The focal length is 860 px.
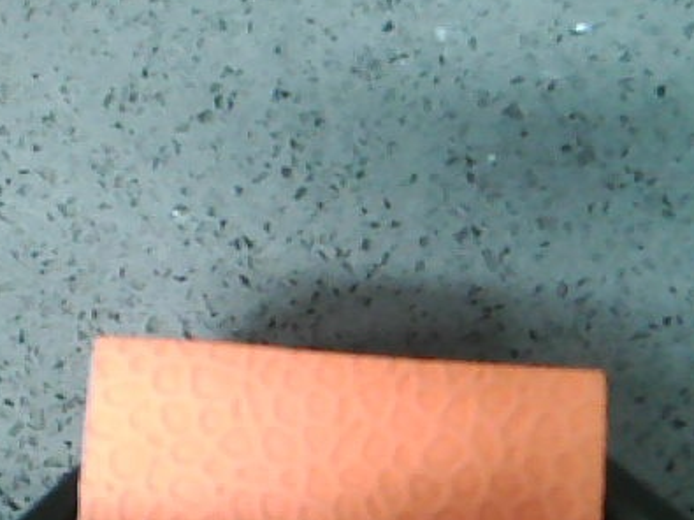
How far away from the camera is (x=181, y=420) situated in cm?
9.9

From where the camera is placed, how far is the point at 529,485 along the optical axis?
9.7 centimetres

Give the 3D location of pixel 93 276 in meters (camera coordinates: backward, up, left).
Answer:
(-0.170, -0.003, 0.050)

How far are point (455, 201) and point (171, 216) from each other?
0.186 ft

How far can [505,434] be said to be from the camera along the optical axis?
99 millimetres

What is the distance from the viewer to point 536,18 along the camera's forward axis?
7.00 inches

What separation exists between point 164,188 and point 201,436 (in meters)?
0.085

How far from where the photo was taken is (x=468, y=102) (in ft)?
0.573

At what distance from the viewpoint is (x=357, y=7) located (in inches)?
7.09

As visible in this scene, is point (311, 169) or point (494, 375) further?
point (311, 169)

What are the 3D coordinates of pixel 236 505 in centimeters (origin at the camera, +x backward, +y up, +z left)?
(-9.7, -2.8, 1.2)

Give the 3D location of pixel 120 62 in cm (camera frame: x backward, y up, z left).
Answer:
(-18.0, 4.1, 4.7)

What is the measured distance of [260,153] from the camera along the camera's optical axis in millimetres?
174

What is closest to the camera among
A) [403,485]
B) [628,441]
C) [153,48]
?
[403,485]

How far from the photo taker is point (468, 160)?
17.2 centimetres

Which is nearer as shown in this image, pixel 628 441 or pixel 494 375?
pixel 494 375

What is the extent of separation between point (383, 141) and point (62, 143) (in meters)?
0.066

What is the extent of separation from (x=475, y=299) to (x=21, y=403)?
9.0 centimetres

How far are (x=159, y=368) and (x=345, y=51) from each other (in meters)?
0.098

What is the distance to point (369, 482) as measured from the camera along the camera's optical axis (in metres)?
0.097

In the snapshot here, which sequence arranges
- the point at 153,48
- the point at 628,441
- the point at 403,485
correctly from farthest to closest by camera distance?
the point at 153,48 > the point at 628,441 > the point at 403,485

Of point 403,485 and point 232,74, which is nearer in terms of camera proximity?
point 403,485

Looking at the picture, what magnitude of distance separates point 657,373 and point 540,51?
0.067 m
